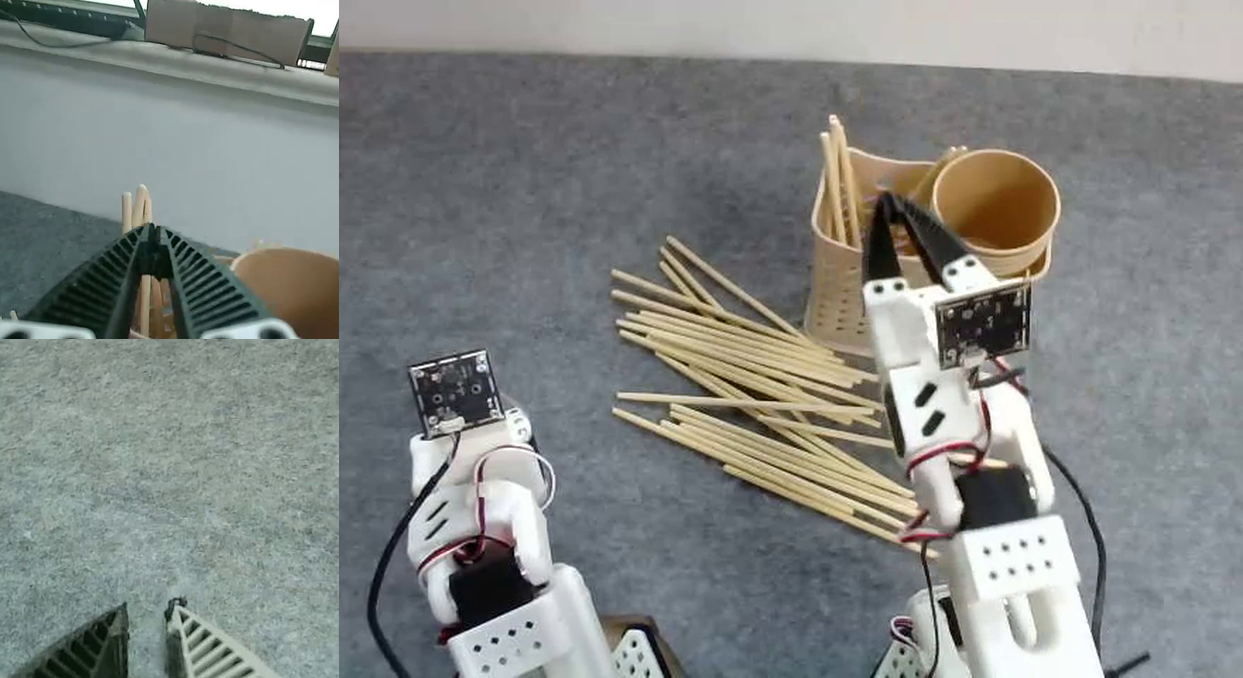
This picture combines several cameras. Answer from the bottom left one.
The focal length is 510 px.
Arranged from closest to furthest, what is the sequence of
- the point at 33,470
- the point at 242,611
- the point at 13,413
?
the point at 242,611 < the point at 33,470 < the point at 13,413

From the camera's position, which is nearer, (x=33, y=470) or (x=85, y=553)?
(x=85, y=553)

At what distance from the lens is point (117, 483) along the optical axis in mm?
243

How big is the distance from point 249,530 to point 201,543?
0.02 m

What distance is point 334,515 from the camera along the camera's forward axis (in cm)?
21.5

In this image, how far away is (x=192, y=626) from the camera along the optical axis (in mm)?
123

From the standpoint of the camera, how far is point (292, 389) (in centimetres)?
26.4

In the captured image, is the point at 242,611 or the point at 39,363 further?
the point at 39,363

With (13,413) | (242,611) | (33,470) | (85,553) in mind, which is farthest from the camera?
(13,413)

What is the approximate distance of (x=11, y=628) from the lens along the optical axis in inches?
8.02

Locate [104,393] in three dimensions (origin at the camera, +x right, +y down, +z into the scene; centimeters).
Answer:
(-3.6, -6.4, 28.5)

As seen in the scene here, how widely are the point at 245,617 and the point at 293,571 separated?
0.03 meters

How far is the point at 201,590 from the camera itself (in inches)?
7.95

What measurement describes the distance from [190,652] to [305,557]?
10.7 centimetres

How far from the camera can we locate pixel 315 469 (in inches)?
9.08

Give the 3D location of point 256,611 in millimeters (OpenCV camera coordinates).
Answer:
(33, 39, 194)

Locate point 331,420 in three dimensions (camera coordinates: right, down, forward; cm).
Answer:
(7.6, -4.1, 24.7)

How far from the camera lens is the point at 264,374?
274 millimetres

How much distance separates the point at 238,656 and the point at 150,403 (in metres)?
0.19

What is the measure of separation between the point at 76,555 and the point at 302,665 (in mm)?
103

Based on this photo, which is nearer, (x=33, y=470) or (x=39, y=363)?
(x=33, y=470)

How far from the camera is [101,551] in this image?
22.0cm

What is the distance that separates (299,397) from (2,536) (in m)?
0.16
